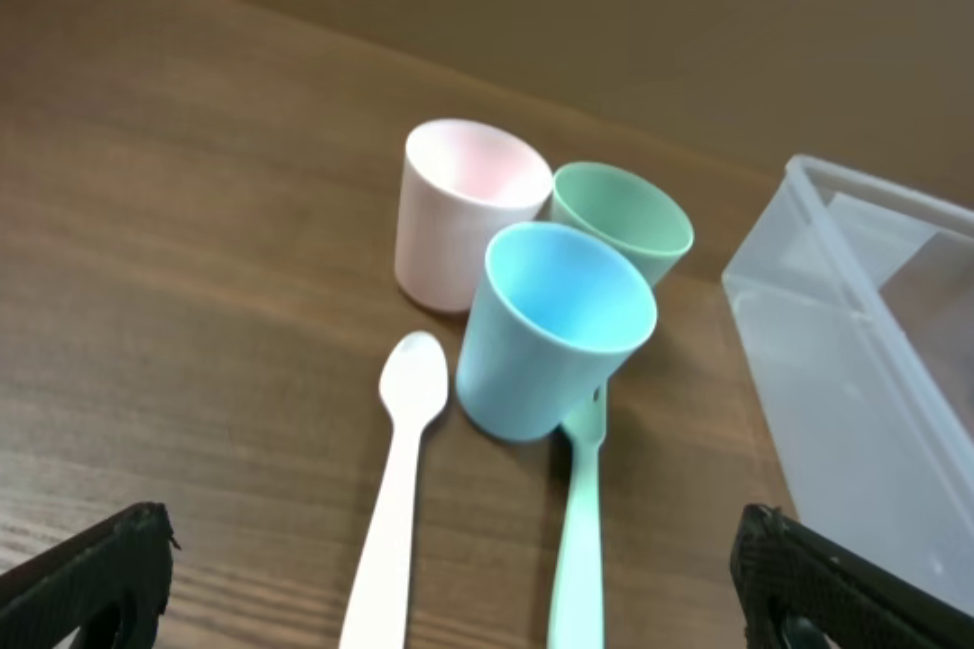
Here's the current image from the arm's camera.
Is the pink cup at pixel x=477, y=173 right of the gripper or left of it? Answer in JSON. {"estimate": "right"}
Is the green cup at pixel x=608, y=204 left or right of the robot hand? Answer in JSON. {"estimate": "right"}
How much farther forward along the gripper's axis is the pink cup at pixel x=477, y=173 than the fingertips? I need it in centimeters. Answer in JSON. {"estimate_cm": 25.8}
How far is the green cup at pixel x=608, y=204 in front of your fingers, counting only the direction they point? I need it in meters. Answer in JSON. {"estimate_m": 0.254}
